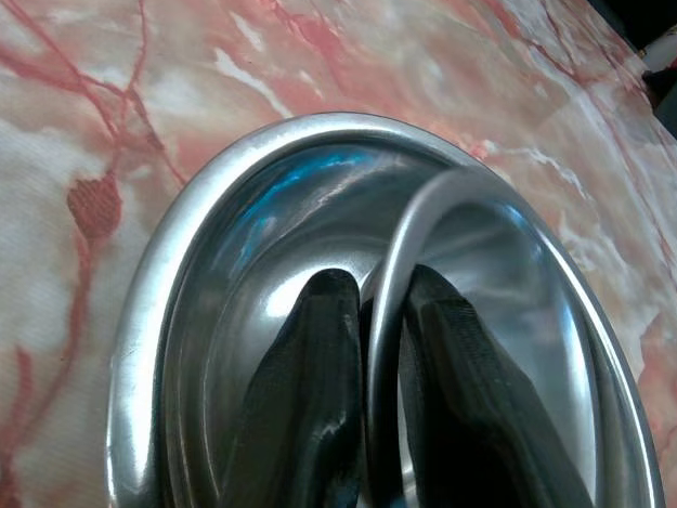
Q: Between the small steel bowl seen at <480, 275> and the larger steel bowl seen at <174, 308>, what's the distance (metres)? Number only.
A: 0.106
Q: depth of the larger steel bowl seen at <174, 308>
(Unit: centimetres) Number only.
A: 9.2
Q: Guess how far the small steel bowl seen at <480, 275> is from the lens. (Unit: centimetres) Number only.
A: 15.6
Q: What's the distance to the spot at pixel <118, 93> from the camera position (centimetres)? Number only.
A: 14.9
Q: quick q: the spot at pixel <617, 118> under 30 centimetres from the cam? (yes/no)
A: No.
